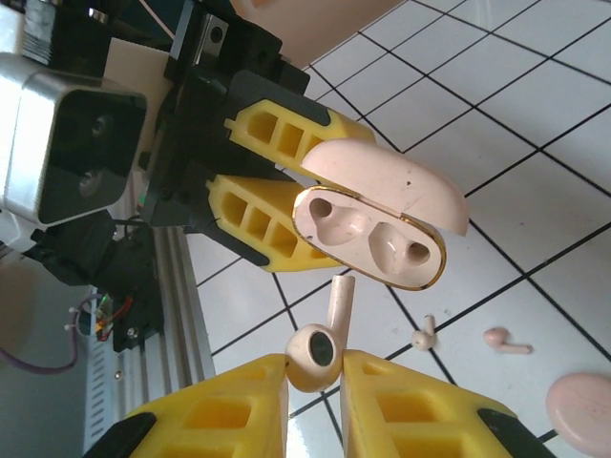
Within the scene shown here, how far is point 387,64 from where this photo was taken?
0.56 metres

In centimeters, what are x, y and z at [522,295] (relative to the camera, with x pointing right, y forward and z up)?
(17.7, 30.5, -5.1)

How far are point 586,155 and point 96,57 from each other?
40.1cm

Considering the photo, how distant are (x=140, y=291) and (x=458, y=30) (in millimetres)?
568

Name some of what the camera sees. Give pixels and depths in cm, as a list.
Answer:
- open case (372, 239): 12.3 cm

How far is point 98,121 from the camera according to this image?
0.355ft

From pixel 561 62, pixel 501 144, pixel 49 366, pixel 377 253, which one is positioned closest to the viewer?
pixel 377 253

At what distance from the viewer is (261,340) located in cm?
38.8

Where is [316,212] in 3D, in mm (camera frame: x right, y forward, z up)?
(4, 130, 7)

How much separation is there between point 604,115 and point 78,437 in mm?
648

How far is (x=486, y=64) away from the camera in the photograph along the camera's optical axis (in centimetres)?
46.9

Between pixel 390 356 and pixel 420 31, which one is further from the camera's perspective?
pixel 420 31

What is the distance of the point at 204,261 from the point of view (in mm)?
490

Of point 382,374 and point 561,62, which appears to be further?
point 561,62

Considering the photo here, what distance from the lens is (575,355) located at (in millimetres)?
268

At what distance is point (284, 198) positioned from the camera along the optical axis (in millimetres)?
155

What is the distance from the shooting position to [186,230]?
53.5 centimetres

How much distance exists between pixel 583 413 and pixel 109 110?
0.30 meters
